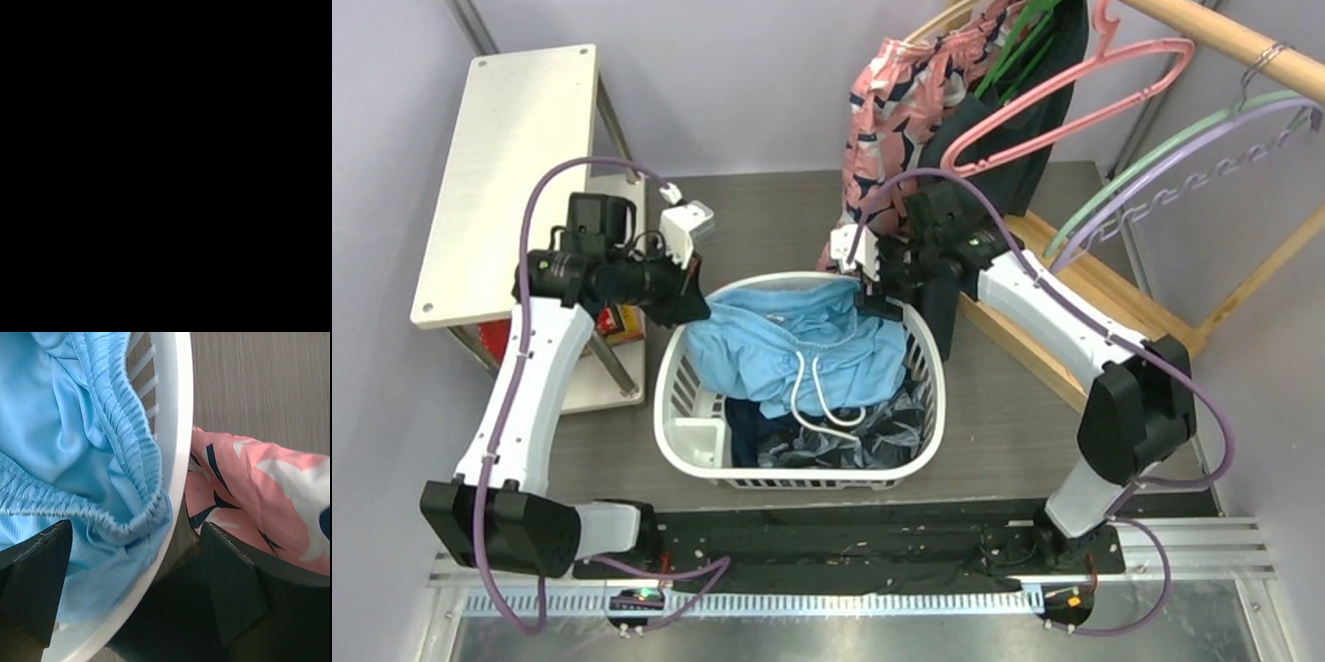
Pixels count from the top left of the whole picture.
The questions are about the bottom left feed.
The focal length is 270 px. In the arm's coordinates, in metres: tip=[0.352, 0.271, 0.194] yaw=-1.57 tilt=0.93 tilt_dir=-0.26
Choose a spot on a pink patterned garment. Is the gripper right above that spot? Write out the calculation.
Pink patterned garment: at (262, 490)
Spot straight below the gripper: (132, 528)
Error right in the image ≈ 0.099 m
Error up in the image ≈ 0.024 m
Image right, in the arm's axes = (cos(yaw), sin(yaw)) = (cos(-1.57), sin(-1.57)) = (0.001, -1.000)
Image up, in the arm's axes = (-sin(yaw), cos(yaw)) = (1.000, 0.001)
Move = error right * image right + error up * image up = 0.099 * (0.001, -1.000) + 0.024 * (1.000, 0.001) = (0.024, -0.099) m
Goal = tip + move = (0.352, 0.271) + (0.024, -0.099) = (0.376, 0.172) m
Length of the move = sqrt(0.024^2 + (-0.099)^2) = 0.102 m
Lined up (within 0.02 m)? 0.102 >= 0.02, so no
